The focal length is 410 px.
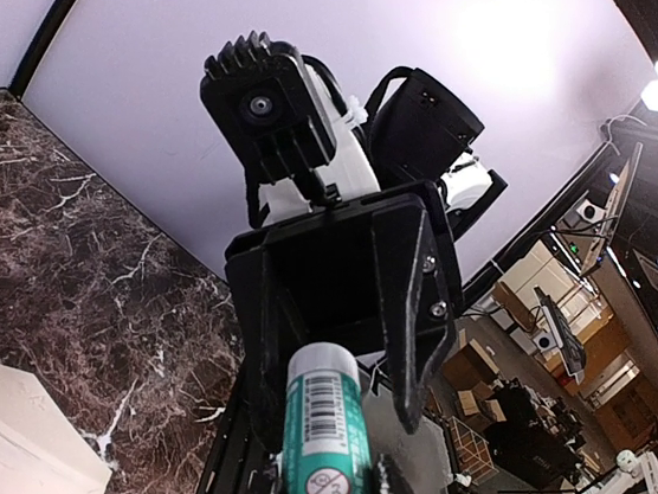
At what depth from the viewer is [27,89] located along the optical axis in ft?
2.238

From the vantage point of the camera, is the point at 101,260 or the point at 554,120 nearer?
the point at 101,260

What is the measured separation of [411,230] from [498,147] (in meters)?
0.639

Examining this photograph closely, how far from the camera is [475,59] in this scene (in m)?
0.639

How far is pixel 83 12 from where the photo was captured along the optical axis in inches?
24.78

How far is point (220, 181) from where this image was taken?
0.738 m

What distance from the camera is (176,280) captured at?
628 mm

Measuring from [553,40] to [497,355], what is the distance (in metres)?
3.880

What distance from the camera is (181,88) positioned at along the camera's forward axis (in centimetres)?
67.9

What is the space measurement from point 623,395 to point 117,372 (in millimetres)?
5237

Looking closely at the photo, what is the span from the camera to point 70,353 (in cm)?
37.4

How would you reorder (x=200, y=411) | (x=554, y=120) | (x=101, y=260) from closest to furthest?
(x=200, y=411), (x=101, y=260), (x=554, y=120)

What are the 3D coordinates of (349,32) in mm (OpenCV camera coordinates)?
(37, -371, 638)

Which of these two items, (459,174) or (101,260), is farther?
(101,260)

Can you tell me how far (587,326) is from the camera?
4.370 m

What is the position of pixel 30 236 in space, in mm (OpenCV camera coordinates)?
(-396, -17, 438)

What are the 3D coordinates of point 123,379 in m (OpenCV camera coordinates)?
(-0.235, 0.151, 0.408)

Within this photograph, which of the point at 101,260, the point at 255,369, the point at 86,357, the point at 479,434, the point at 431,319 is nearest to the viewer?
the point at 255,369

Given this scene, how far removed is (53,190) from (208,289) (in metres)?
0.313

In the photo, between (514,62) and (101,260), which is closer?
(101,260)

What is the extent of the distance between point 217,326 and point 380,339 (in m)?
0.483

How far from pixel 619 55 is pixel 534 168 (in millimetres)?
314

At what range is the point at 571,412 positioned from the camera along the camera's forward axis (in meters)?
3.181
